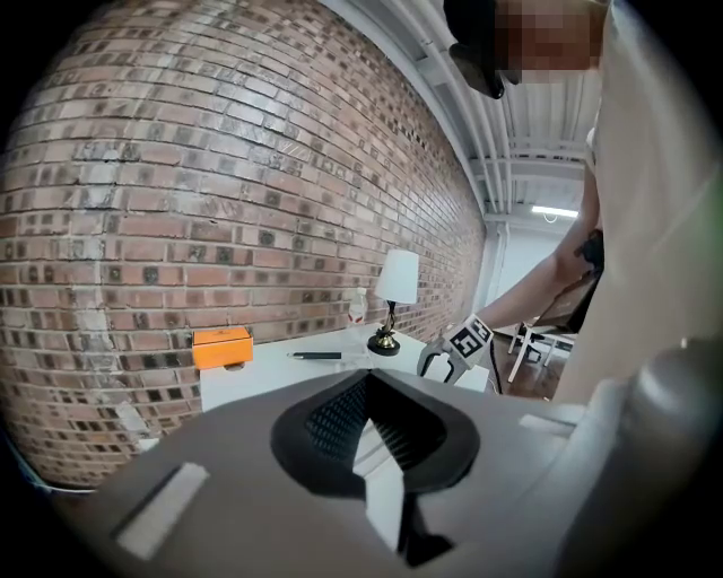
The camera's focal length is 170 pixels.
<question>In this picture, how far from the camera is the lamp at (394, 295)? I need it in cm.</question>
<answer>61</answer>
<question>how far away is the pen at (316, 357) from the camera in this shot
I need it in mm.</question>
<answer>482</answer>
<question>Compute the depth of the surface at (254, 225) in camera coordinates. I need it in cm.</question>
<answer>42</answer>
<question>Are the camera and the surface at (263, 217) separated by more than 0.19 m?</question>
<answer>yep</answer>
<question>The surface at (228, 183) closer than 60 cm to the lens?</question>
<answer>yep</answer>
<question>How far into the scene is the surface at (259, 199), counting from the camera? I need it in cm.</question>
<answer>41</answer>
